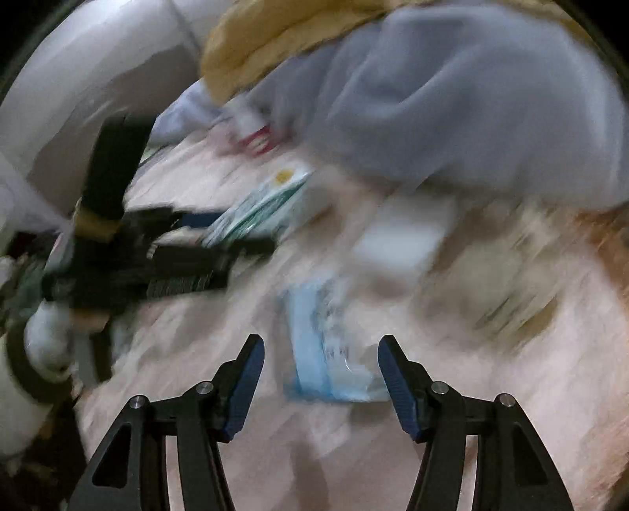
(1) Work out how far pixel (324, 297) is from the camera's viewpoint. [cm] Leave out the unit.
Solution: 15.6
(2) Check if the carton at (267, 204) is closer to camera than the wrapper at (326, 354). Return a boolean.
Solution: false
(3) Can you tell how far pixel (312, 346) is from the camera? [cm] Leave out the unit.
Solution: 13.3
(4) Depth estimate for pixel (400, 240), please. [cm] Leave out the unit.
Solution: 11.8
